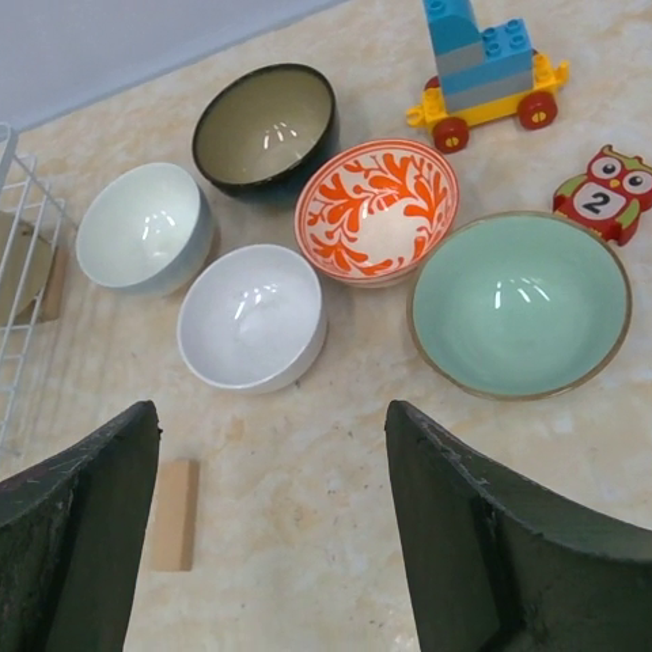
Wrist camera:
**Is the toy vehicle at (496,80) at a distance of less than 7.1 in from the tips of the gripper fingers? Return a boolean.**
false

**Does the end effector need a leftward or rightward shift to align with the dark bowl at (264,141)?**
left

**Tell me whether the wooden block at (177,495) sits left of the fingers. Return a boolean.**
true

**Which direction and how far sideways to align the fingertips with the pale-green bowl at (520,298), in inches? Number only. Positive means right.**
6.0

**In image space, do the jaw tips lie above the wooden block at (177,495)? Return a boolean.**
true

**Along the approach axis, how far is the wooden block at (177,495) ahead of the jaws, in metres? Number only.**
0.099

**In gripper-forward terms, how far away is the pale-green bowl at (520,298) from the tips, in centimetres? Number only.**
17.5

